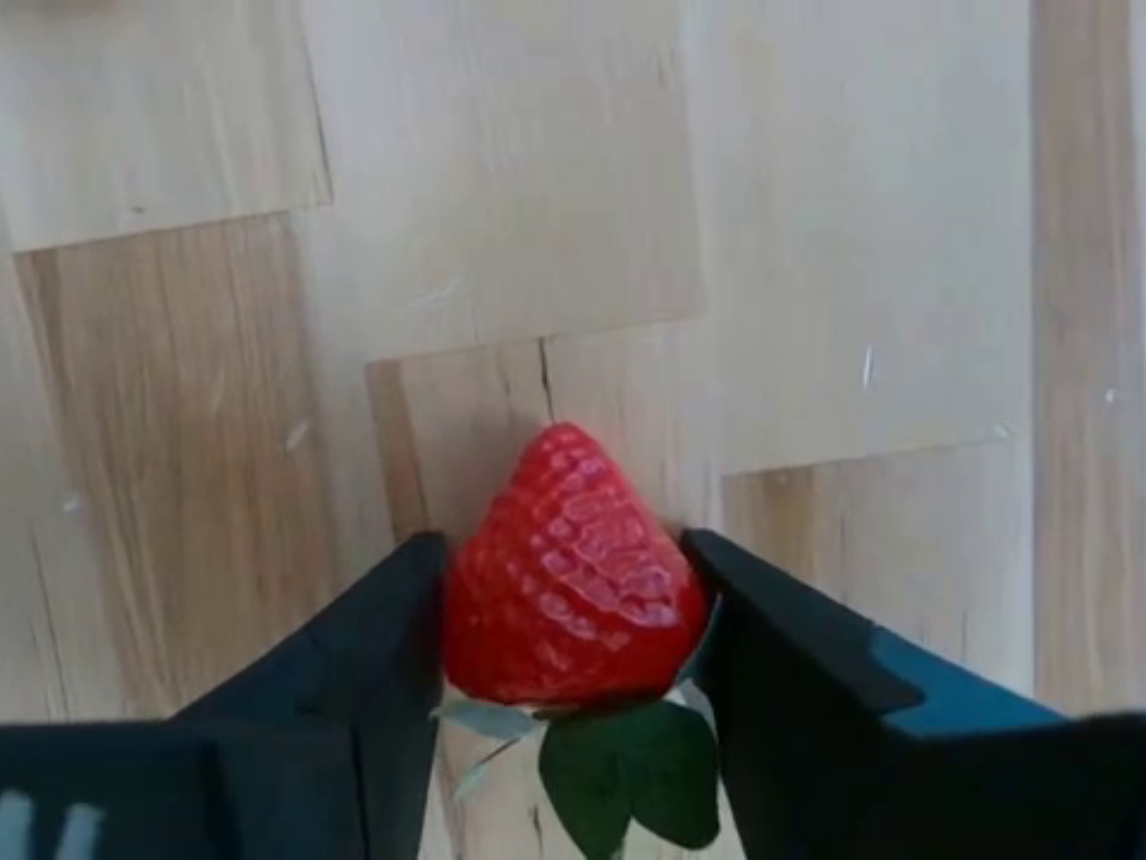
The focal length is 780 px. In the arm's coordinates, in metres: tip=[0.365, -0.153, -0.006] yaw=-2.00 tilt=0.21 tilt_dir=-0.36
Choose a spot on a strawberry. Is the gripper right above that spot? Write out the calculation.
Strawberry: pixel (574, 586)
Spot straight below the gripper: (571, 565)
Error right in the image ≈ -0.001 m
Error up in the image ≈ 0.004 m
Image right, in the arm's axes = (cos(yaw), sin(yaw)) = (cos(-2.00), sin(-2.00)) = (-0.416, -0.909)
Image up, in the arm's axes = (-sin(yaw), cos(yaw)) = (0.909, -0.416)
Move = error right × image right + error up × image up = -0.001 × (-0.416, -0.909) + 0.004 × (0.909, -0.416) = (0.004, -0.001) m
Target = tip + move = (0.365, -0.153) + (0.004, -0.001) = (0.369, -0.154) m
Distance to move = √(0.004² + (-0.001)²) = 0.004 m
Lined up (within 0.02 m)? 0.004 < 0.02, so yes
